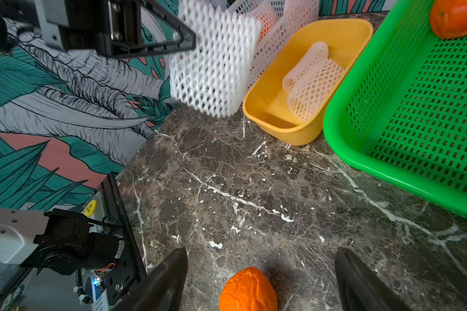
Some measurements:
Question: If the robot shifts sideways to the camera's left, does it go toward or away from the yellow tub @ (346,34)?
Answer: away from

Question: If x were measured rightward from the left edge, which of the yellow tub @ (346,34) and the image centre would have the higher x, the object or the centre?
Answer: the object

